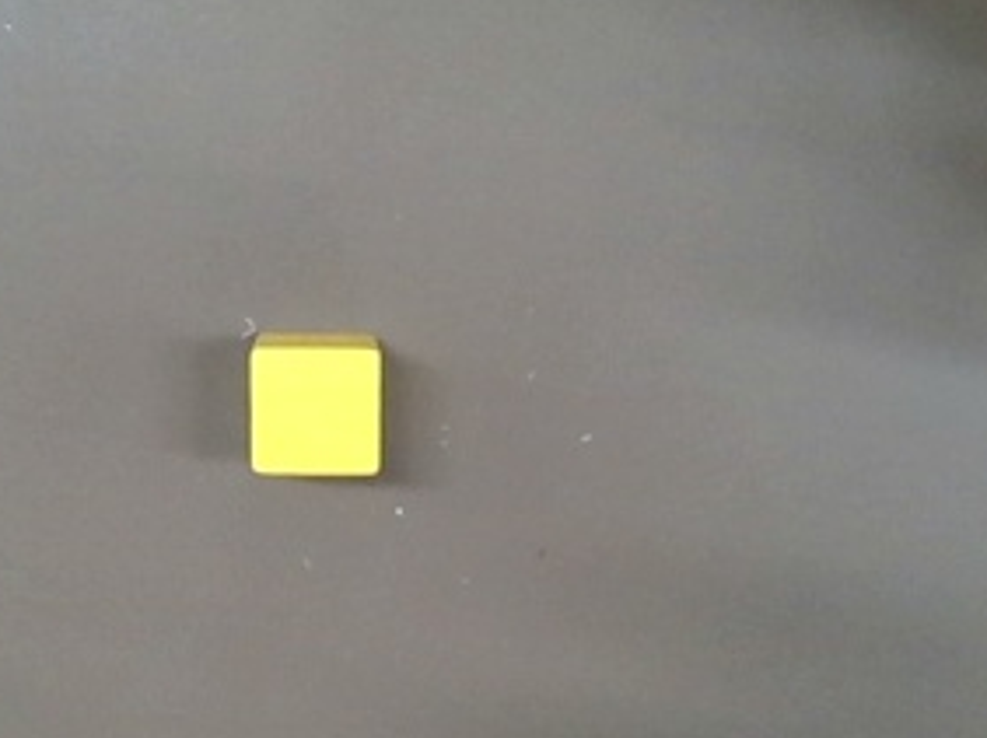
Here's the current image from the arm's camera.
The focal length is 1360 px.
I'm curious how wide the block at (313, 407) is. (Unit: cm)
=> 5.1 centimetres
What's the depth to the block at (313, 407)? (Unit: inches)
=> 20.5 inches
